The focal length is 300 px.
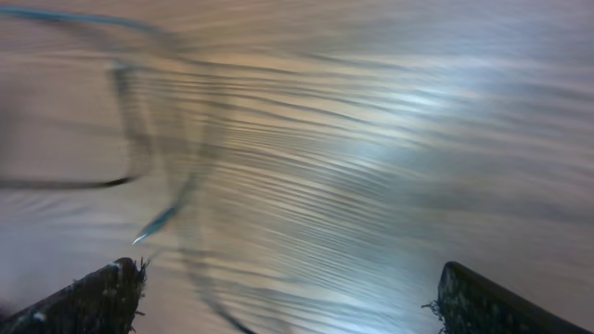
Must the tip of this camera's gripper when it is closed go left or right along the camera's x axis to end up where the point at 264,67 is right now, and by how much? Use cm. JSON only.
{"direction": "left", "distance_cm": 2.2}

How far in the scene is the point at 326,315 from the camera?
222mm

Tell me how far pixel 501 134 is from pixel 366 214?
91 millimetres

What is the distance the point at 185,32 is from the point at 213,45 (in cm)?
3.3

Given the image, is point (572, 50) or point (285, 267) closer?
point (572, 50)

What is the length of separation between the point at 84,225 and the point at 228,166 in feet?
0.72

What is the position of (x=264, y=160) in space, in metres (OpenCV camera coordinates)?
(-0.023, -0.003, 0.231)

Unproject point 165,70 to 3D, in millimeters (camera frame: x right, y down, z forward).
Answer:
(-113, -83, 264)

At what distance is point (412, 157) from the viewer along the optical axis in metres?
0.19

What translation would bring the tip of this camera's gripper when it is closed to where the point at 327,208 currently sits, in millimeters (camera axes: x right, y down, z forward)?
(23, -5, 118)

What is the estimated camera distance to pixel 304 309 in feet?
0.75

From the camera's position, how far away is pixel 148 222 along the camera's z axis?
29.4cm

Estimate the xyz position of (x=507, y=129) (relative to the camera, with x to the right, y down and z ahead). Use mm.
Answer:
(117, -20, 164)

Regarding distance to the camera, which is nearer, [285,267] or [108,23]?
[285,267]

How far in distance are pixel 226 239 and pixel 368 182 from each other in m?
0.13

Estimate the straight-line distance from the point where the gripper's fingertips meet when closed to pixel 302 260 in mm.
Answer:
136

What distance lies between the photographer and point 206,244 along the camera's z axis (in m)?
0.27

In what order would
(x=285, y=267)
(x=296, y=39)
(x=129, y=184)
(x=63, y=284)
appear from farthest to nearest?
(x=63, y=284) → (x=129, y=184) → (x=285, y=267) → (x=296, y=39)

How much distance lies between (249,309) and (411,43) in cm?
23.3

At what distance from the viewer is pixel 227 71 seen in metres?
0.24

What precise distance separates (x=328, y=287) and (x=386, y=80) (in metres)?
0.15

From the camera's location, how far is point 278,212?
230mm

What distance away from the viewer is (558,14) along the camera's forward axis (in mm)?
150

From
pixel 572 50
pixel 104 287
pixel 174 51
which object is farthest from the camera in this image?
pixel 174 51

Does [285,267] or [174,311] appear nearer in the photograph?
[285,267]

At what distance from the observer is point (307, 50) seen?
207 millimetres

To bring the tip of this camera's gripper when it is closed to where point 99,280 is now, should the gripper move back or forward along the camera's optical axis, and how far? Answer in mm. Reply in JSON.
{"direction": "back", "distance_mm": 18}
